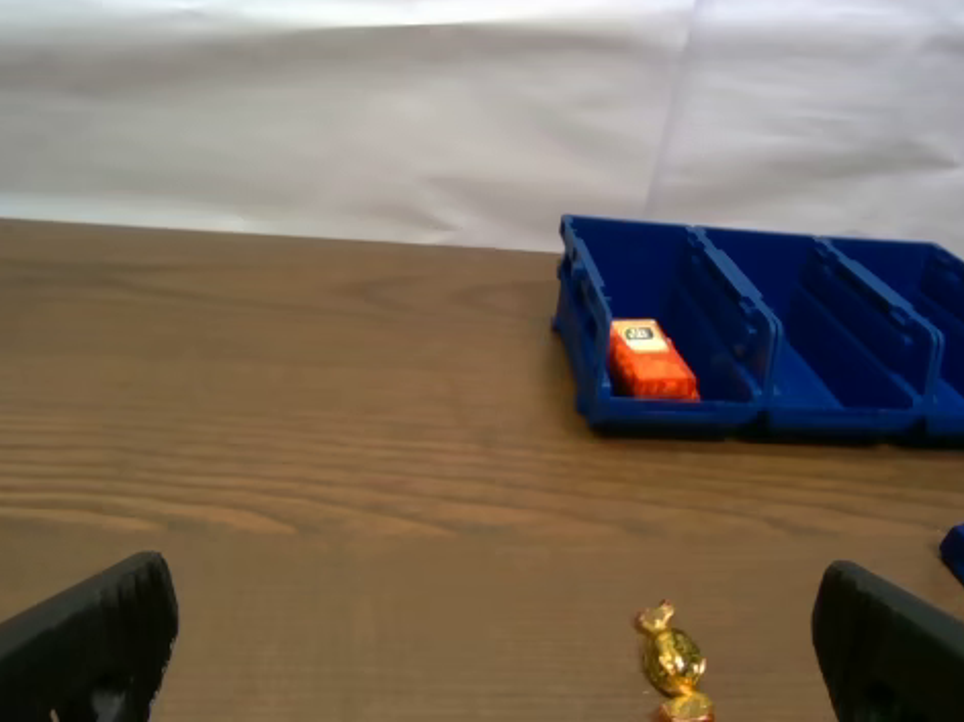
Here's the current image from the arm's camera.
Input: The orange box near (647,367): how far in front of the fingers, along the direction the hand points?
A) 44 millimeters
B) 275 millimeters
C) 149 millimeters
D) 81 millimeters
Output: B
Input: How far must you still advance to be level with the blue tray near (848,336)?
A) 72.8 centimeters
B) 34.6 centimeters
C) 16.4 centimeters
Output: B
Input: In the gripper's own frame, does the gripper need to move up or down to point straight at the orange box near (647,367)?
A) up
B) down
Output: B
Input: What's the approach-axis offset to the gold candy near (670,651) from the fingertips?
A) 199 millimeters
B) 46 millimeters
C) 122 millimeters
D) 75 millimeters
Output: C
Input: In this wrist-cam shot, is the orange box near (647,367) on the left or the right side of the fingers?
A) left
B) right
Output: B
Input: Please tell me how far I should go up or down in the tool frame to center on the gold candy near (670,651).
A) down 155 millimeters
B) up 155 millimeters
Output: A
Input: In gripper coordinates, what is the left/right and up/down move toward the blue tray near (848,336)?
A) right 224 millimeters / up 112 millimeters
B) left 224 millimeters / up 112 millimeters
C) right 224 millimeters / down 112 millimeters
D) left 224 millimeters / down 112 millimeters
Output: C
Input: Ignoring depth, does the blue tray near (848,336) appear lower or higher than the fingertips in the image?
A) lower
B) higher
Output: B
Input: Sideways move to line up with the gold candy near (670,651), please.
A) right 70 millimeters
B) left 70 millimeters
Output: A
